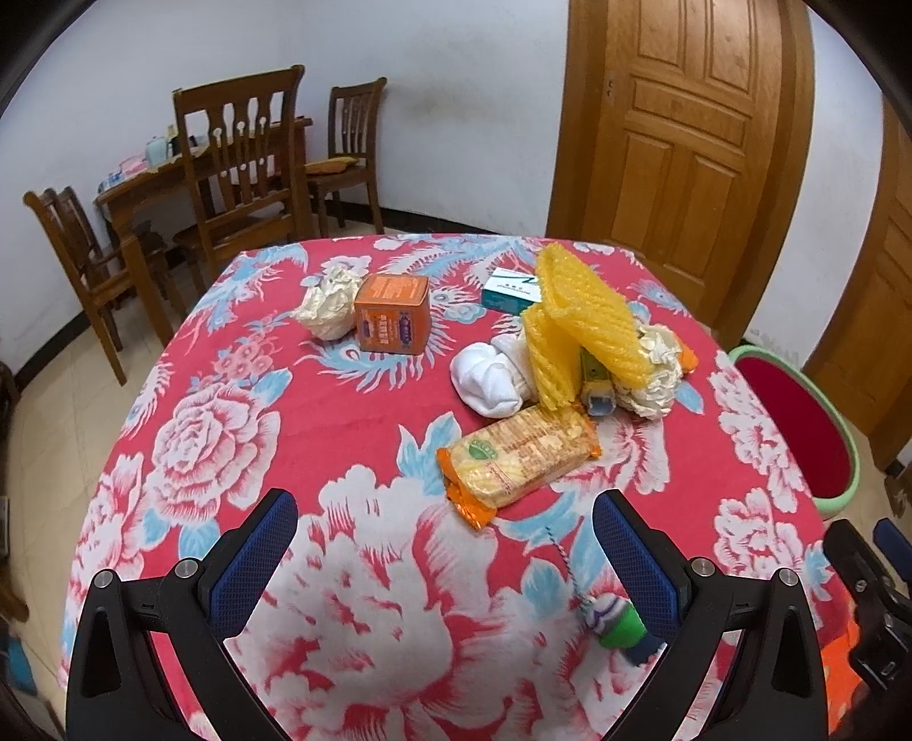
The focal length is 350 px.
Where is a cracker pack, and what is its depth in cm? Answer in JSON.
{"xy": [516, 456], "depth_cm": 17.7}
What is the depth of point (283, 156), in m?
0.87
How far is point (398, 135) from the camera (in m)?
1.46
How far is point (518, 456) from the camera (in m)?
0.18
